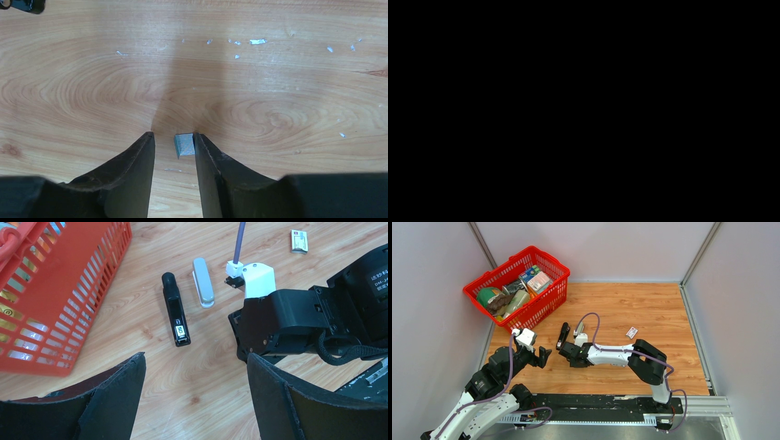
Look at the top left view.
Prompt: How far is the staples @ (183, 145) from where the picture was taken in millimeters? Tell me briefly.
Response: The distance between the lens and the staples @ (183, 145) is 153 mm.

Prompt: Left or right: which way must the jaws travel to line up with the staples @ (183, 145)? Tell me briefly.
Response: For alignment with the staples @ (183, 145), the direction of travel is right.

